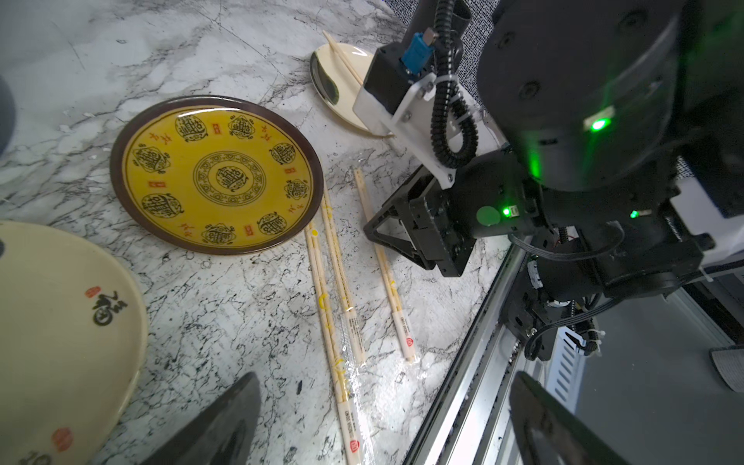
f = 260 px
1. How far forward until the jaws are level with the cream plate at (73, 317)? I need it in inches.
2.0 in
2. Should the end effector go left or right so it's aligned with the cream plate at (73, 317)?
left
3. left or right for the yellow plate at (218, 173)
left
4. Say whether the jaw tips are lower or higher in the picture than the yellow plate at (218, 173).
lower
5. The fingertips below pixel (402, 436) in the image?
no
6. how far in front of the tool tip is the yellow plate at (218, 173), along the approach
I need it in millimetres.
155 mm
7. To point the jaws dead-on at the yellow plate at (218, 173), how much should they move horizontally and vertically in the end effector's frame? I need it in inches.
5.4 in to the left / 1.3 in up
